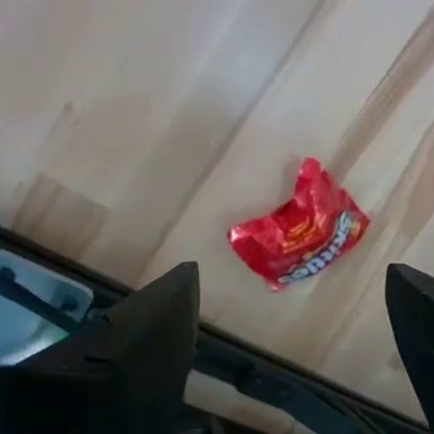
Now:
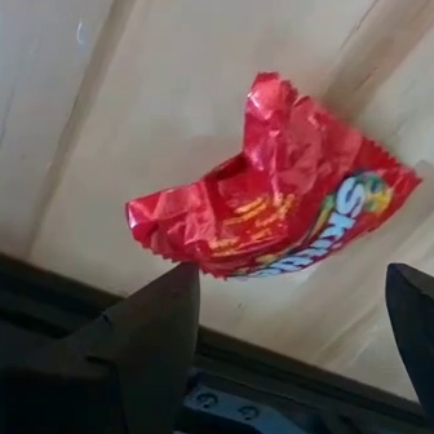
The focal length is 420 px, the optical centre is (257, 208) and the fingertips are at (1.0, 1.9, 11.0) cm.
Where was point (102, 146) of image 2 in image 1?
[211, 199]
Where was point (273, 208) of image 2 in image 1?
[311, 225]
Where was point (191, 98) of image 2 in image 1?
[264, 173]
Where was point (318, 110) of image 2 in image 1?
[329, 177]
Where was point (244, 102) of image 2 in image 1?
[297, 172]
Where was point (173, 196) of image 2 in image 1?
[258, 222]
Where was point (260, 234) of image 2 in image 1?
[306, 239]
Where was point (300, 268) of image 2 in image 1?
[317, 270]
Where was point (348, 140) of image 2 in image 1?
[341, 194]
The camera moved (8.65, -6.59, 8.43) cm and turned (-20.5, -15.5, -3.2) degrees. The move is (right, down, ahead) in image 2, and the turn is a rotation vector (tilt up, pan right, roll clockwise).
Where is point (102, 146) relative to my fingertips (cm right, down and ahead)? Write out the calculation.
In image 1: (211, 199)
Lens distortion: small
With the camera's turn undone = (211, 199) rotated by (20.5, 15.5, 3.2) degrees = (333, 40)
Disparity in x = 333 - 102 = 231 px
Pixels from centre = 333 - 257 = 76 px
Depth = (focal length * move right - pixels from centre * move ahead) / disparity = (420 * 8.65 - 76 * 8.43) / 231 = (3633 - 640.68) / 231 = 2992.32 / 231 = 13.0 cm
Right of the camera = (x - centre x) * depth / focal length = (102 - 257) * 13.0 / 420 = -4.8 cm
Down from the camera = (y - centre y) * depth / focal length = (146 - 208) * 13.0 / 420 = -1.9 cm
From the fingertips = (right, down, depth) - fingertips = (-4.8, -1.9, 13.0) - (1.0, 1.9, 11.0) = (-5.8, -3.8, 2.0) cm
Is that point where the fingertips would close? no
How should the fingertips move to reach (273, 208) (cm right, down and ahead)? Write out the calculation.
In image 1: (311, 225)
Lens distortion: small
With the camera's turn undone = (311, 225) rotated by (20.5, 15.5, 3.2) degrees = (445, 71)
Disparity in x = 445 - 273 = 172 px
Pixels from centre = 445 - 257 = 188 px
Depth = (focal length * move right - pixels from centre * move ahead) / disparity = (420 * 8.65 - 188 * 8.43) / 172 = (3633 - 1584.84) / 172 = 2048.16 / 172 = 11.9 cm
Right of the camera = (x - centre x) * depth / focal length = (273 - 257) * 11.9 / 420 = 0.5 cm
Down from the camera = (y - centre y) * depth / focal length = (208 - 208) * 11.9 / 420 = 0.0 cm
From the fingertips = (right, down, depth) - fingertips = (0.5, 0.0, 11.9) - (1.0, 1.9, 11.0) = (-0.5, -1.9, 0.9) cm
Is that point where the fingertips would close? no
